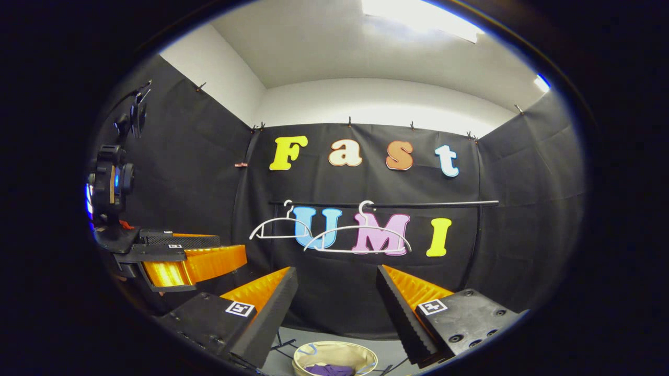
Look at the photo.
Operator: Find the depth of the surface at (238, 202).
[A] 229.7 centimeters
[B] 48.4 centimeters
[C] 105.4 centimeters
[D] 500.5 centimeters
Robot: C
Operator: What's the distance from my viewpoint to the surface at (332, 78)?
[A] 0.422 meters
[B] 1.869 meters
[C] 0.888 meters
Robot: B
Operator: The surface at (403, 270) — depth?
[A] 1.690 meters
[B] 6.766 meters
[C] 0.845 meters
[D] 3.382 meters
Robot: C
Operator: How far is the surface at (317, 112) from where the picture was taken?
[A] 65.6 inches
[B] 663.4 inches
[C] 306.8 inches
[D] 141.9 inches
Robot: A
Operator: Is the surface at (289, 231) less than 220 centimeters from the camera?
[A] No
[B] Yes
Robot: B
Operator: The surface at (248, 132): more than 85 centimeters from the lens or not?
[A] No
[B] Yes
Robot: B
